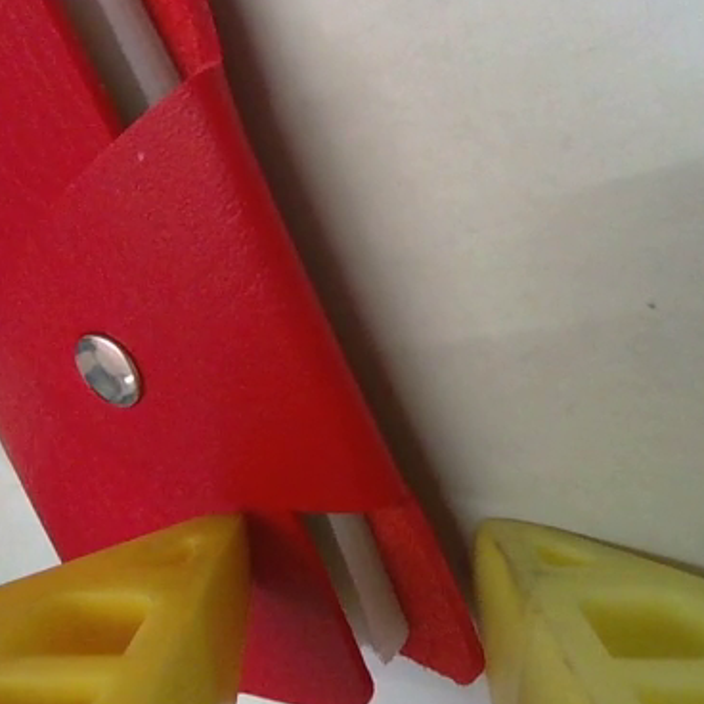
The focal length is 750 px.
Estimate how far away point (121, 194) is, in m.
0.078
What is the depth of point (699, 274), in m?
0.064
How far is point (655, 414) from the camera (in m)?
0.071
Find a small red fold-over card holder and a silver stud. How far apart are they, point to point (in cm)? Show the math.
Small red fold-over card holder: pixel (48, 222), depth: about 8.7 cm
Silver stud: pixel (104, 366), depth: about 9.3 cm
Offset in the image plane: about 1.8 cm
Depth offset = 9.3 - 8.7 = 0.6 cm
Straight-line distance = sqrt(offset in the image plane^2 + depth offset^2) = sqrt(1.8^2 + 0.6^2) = 1.9 cm
